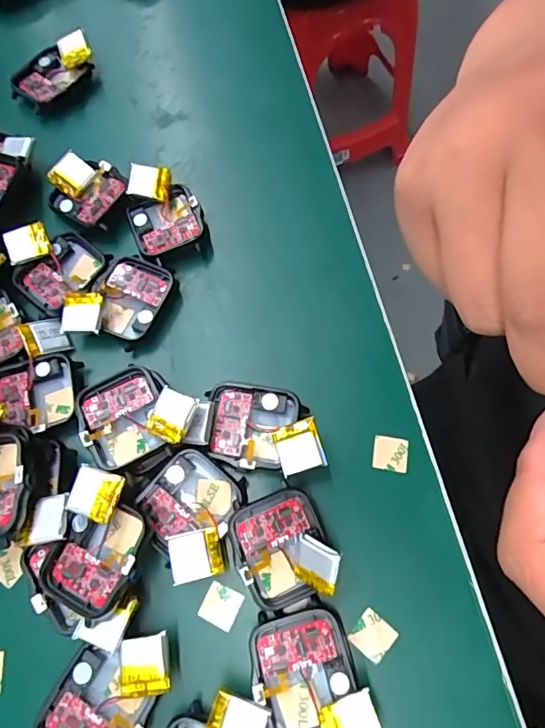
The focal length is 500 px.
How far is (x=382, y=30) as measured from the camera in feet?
2.918

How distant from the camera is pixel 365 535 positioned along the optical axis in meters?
0.219

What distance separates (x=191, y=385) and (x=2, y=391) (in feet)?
0.300

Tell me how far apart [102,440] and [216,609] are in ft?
0.286

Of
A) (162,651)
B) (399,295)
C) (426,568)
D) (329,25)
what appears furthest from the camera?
(399,295)

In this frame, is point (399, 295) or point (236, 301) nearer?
point (236, 301)

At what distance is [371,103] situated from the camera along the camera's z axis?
1354 millimetres

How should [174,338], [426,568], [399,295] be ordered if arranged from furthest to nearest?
[399,295] → [174,338] → [426,568]

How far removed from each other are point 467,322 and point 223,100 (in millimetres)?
246

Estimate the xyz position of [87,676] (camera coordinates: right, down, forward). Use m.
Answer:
(-0.073, 0.123, 0.196)

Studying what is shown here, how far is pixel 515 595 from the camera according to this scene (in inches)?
12.22

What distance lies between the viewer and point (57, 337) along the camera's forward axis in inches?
9.82

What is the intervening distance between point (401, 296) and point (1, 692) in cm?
96.3

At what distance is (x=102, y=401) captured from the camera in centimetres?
22.4

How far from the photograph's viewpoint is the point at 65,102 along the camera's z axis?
0.305 m

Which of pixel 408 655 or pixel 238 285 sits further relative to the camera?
pixel 238 285

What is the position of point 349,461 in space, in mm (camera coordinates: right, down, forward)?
(36, 45, 230)

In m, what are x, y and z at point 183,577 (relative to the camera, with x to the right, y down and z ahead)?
(-0.036, 0.087, 0.202)

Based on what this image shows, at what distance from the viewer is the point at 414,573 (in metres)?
0.211

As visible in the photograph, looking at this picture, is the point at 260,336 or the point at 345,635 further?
the point at 260,336

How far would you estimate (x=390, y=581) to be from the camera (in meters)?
0.211

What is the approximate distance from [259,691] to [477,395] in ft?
0.752

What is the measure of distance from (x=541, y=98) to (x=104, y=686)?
24.7cm
